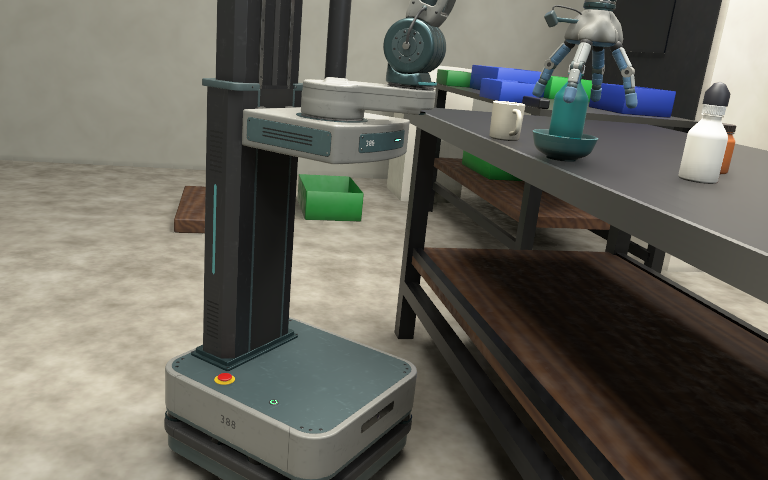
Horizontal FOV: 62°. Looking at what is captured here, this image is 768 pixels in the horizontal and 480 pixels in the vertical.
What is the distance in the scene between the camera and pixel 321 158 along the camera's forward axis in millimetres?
1320

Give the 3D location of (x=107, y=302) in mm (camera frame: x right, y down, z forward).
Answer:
(-1063, 240, 2482)

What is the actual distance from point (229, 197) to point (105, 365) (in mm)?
909

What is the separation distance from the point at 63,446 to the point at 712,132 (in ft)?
5.36

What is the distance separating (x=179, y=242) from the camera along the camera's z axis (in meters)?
3.26

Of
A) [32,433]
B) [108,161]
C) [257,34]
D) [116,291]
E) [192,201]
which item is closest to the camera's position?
[257,34]

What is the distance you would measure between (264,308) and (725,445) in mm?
1068

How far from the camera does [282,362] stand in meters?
1.63

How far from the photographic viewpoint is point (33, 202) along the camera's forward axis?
3.71 metres

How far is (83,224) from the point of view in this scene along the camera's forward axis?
3.40 m

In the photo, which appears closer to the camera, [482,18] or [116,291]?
[116,291]

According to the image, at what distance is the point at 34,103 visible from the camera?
4.62m

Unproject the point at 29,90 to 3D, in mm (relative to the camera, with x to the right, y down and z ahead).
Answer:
(-2521, -1063, 4591)

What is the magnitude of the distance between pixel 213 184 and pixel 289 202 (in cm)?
21.6

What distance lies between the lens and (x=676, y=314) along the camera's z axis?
1945 millimetres

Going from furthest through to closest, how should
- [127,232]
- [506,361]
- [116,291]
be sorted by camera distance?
[127,232], [116,291], [506,361]

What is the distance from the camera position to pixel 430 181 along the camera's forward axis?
2.25m

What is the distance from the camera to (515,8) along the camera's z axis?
517.3 centimetres

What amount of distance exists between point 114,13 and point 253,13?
3740 millimetres

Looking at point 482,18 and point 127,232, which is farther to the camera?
point 482,18

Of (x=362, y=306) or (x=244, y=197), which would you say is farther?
(x=362, y=306)

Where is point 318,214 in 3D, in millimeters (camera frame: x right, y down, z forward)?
(-396, -154, 3904)

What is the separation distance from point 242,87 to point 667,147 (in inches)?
44.12
